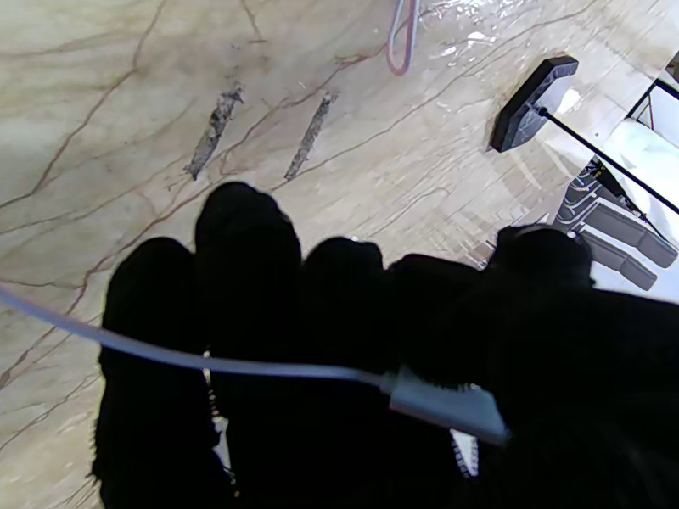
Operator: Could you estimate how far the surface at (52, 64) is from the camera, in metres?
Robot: about 0.130 m
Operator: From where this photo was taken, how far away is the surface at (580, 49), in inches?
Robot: about 15.1 in
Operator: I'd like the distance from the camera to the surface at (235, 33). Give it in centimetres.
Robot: about 15.7 cm
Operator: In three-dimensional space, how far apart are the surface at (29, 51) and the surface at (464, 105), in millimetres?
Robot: about 254 mm
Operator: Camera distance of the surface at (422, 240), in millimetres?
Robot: about 474 mm
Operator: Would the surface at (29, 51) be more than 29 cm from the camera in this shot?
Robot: no
